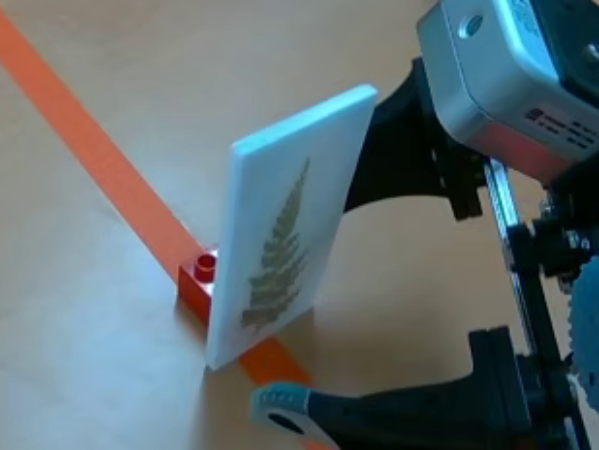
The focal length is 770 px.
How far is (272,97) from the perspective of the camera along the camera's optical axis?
0.368 meters

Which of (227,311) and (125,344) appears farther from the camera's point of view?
(125,344)

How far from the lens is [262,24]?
1.302 ft

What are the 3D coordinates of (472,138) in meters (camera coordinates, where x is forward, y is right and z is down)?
(0.196, 0.042, -0.021)

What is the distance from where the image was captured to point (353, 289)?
0.315 metres

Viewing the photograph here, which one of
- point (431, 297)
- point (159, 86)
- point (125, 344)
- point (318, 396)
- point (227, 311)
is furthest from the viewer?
point (159, 86)

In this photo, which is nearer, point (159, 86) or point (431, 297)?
point (431, 297)

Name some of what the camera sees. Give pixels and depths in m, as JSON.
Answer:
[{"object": "fern card", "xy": [291, 233], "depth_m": 0.245}]

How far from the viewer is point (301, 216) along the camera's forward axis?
0.242 metres

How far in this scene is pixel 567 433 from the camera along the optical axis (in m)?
0.195

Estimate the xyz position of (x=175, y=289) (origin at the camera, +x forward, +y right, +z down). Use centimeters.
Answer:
(29.8, -4.9, 2.6)

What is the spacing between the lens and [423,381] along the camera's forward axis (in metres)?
0.297

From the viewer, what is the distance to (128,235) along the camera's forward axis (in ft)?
1.010

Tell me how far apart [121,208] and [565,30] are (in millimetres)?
189

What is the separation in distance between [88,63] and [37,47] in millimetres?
26

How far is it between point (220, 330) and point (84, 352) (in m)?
0.055

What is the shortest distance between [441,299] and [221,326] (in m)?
0.105

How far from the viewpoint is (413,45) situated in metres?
0.410
